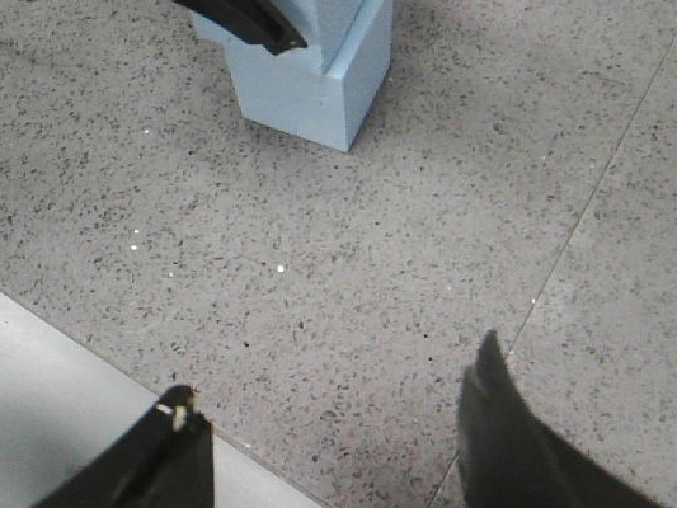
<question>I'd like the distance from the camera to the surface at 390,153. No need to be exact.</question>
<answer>I'd estimate 13 inches.</answer>
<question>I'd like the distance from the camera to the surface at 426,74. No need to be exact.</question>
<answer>I'd estimate 13 inches.</answer>
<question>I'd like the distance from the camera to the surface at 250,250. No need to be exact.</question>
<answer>I'd estimate 12 inches.</answer>
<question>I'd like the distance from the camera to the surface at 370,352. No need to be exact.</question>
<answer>I'd estimate 11 inches.</answer>
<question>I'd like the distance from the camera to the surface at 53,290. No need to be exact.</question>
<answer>I'd estimate 12 inches.</answer>
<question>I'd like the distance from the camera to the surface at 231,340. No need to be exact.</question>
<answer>I'd estimate 11 inches.</answer>
